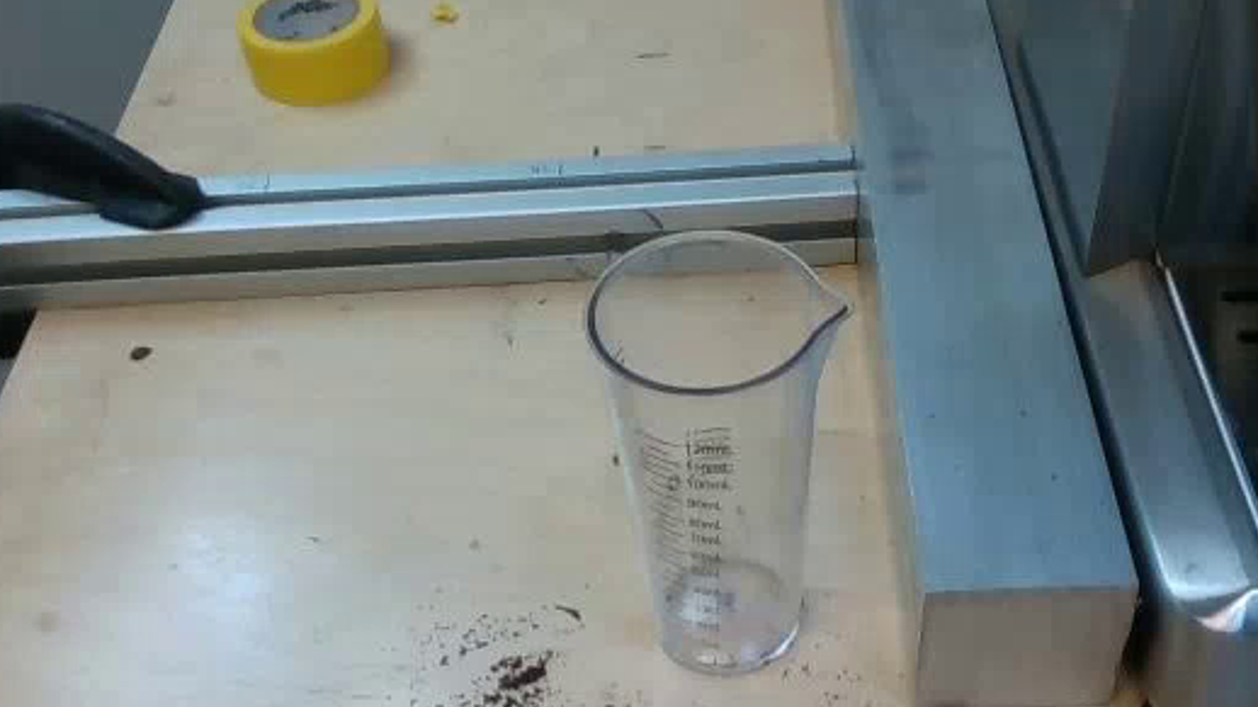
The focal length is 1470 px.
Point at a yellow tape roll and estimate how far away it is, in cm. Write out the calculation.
Position in the image: (316, 47)
Edge pixels: (249, 58), (379, 25)
Size in the image = √((379 − 249)² + (58 − 25)²) = 134 px
Real size ≈ 5.1 cm
Distance = focal length × real size / size in the image = 1470 × 5.1 / 134 = 55.9 cm
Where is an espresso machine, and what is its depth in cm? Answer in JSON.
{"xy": [1239, 81], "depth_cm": 37.5}
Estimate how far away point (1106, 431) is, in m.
0.384
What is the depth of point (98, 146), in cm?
49.1
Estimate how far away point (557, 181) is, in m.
0.499
